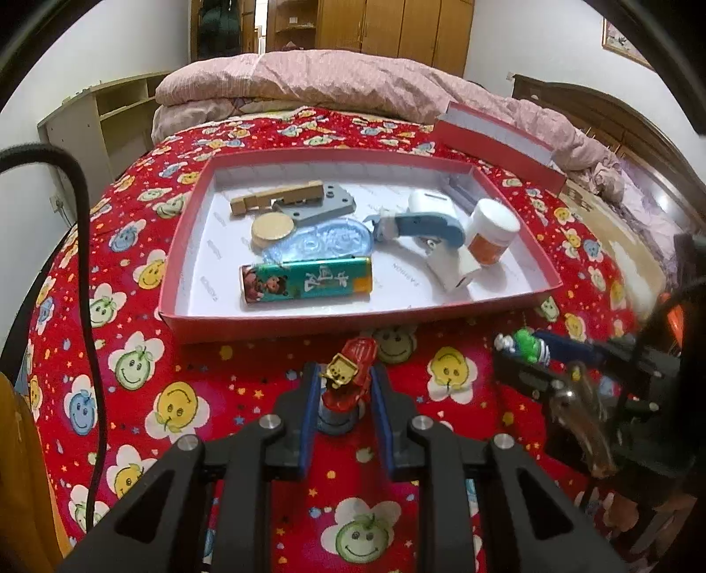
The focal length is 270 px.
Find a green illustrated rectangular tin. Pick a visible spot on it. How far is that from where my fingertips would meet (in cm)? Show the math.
Where the fingertips would meet: pixel (341, 371), depth ≈ 13.1 cm
Green illustrated rectangular tin: pixel (305, 284), depth ≈ 15.6 cm
Ahead = object depth − fingertip depth = 15.6 − 13.1 = 2.5 cm
Right of the fingertips ≈ -2.1 cm
Down from the fingertips ≈ -4.5 cm
Straight-line distance = √(ahead² + right² + down²) = √(2.5² + (-2.1)² + (-4.5)²) = 5.6 cm
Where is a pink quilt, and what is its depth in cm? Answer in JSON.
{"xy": [331, 83], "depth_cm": 55.0}
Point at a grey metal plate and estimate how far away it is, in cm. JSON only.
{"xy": [326, 203], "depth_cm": 21.1}
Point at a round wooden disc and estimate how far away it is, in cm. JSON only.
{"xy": [272, 226], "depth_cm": 18.1}
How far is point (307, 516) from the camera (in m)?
0.098
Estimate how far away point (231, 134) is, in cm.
36.1
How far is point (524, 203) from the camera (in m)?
0.269
